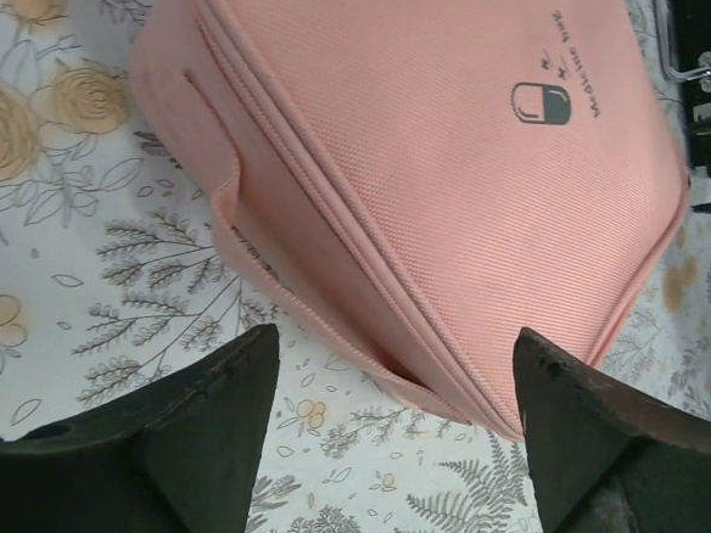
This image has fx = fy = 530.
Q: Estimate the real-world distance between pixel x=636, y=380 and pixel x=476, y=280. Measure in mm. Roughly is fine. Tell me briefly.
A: The direct distance between pixel x=636, y=380 and pixel x=476, y=280 works out to 344mm.
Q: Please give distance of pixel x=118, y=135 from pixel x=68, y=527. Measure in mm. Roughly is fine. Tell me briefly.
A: Taking depth into account, pixel x=118, y=135 and pixel x=68, y=527 are 195mm apart.
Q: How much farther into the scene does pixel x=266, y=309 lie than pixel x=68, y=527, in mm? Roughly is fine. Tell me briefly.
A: From the viewpoint, pixel x=266, y=309 is farther than pixel x=68, y=527 by approximately 198mm.
